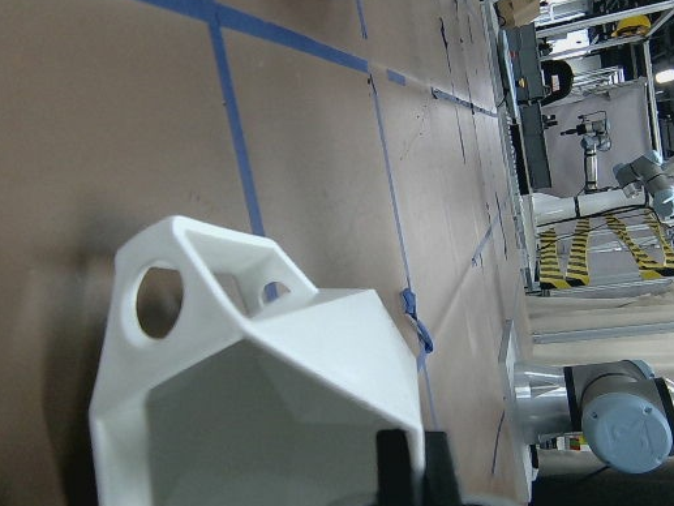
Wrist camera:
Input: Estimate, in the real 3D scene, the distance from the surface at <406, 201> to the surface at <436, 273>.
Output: 0.112 m
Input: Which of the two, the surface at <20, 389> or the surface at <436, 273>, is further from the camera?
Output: the surface at <436, 273>
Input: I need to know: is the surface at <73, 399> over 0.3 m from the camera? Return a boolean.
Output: false
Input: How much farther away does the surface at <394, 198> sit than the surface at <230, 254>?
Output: 0.291 m
